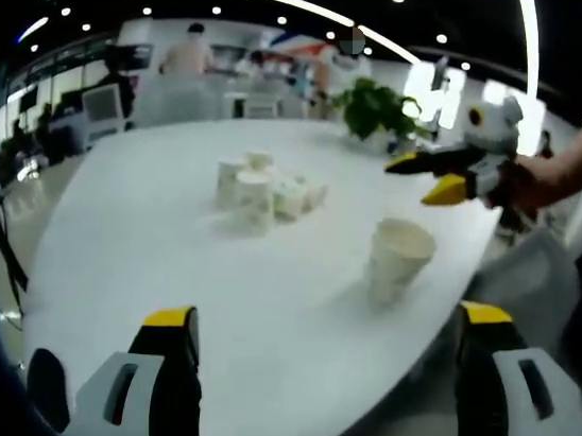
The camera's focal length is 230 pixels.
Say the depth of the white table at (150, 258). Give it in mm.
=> In this image, the depth of the white table at (150, 258) is roughly 265 millimeters.
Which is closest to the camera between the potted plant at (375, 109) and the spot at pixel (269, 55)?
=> Between the potted plant at (375, 109) and the spot at pixel (269, 55), the lens is nearest to the potted plant at (375, 109).
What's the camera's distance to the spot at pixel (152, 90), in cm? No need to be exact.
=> The depth of the spot at pixel (152, 90) is 84 centimeters.
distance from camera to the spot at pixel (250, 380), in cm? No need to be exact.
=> From the viewpoint of this photo, the spot at pixel (250, 380) is 16 centimeters away.
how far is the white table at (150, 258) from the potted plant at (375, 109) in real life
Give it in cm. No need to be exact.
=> The real-world distance between the potted plant at (375, 109) and the white table at (150, 258) is approximately 79 centimeters.
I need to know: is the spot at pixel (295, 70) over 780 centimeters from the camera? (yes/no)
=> No.
